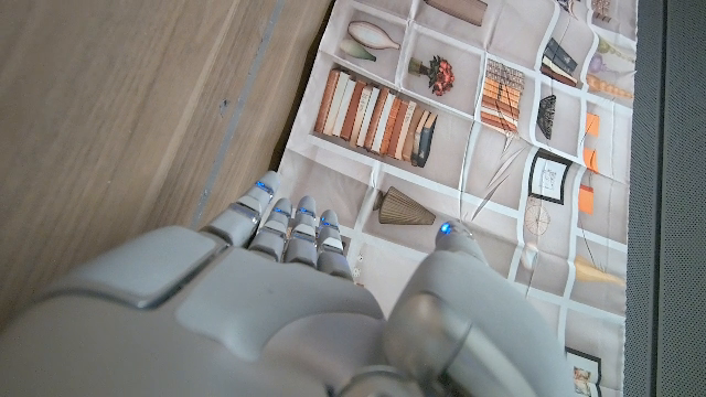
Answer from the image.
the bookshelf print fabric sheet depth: 24 inches
